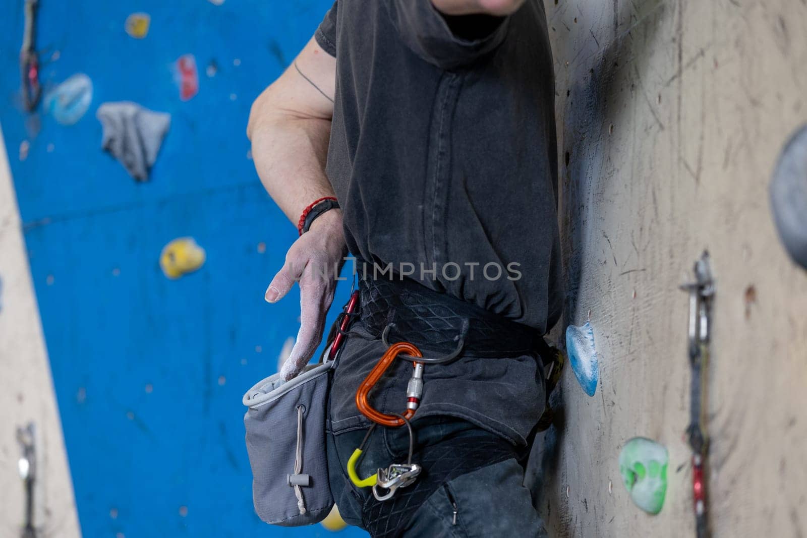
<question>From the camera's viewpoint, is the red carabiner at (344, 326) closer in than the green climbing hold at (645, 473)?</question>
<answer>No</answer>
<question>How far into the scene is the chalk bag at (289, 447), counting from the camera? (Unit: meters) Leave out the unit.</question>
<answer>1.42</answer>
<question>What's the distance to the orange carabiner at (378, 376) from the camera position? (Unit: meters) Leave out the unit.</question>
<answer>1.32</answer>
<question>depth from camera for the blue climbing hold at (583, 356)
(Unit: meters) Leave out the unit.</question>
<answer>1.38</answer>
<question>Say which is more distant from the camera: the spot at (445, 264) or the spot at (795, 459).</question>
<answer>spot at (445, 264)</answer>
